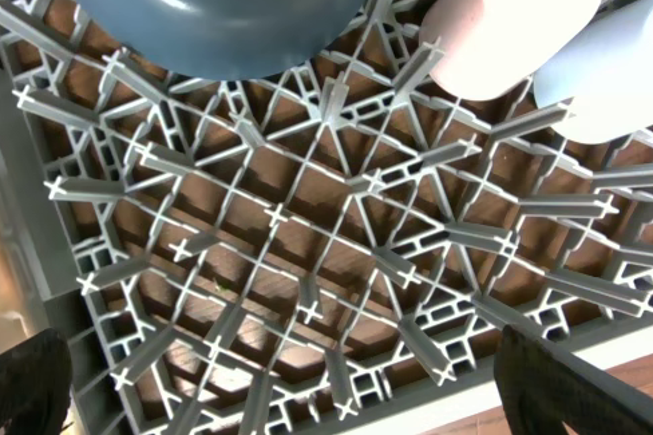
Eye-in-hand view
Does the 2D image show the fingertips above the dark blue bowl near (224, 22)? No.
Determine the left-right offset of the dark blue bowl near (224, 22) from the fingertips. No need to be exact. 33 mm to the left, approximately.
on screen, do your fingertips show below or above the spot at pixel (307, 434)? The fingertips appear above the spot at pixel (307, 434) in the photo.
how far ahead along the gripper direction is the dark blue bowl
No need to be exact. 170 mm from the fingertips.
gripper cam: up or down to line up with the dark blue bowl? Up from the camera's view.
